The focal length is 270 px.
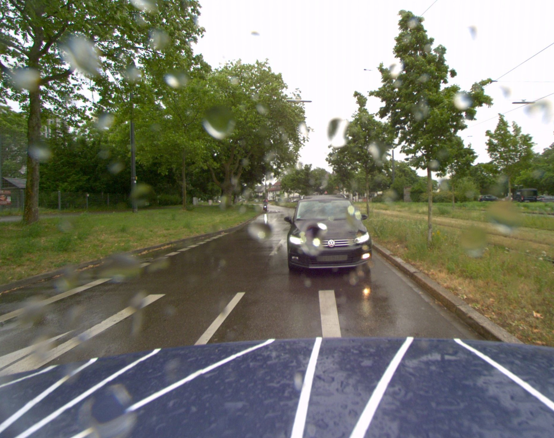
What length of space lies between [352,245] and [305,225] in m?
1.33

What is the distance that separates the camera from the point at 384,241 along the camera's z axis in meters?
7.61

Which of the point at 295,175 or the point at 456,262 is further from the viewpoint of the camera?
the point at 295,175

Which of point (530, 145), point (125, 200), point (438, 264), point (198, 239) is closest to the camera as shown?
point (438, 264)

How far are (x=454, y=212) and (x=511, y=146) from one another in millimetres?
7074

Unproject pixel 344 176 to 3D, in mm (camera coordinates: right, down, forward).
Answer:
(5411, -3359, 20344)

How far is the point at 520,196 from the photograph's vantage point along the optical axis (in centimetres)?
3498

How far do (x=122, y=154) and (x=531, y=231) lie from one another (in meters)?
34.3

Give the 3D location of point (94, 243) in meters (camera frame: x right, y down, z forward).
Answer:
(-5.70, 0.74, 9.86)

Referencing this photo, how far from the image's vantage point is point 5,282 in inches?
256

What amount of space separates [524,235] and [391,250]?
648cm

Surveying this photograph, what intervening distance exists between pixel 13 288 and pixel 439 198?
45.5 metres

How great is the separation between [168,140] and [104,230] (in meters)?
9.08

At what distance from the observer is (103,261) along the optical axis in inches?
329

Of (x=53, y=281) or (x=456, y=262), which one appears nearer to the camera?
(x=456, y=262)

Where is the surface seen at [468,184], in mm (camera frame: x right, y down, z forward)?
(28754, -5047, 35785)

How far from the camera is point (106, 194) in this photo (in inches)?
1073

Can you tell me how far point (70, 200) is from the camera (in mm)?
22650

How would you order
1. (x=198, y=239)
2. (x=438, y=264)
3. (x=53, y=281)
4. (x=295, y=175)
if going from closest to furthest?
(x=438, y=264) < (x=53, y=281) < (x=198, y=239) < (x=295, y=175)

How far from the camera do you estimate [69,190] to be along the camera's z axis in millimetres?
22699

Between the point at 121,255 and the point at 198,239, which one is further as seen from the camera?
the point at 198,239

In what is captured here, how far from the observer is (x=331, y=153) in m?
20.8

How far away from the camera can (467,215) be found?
1683 cm
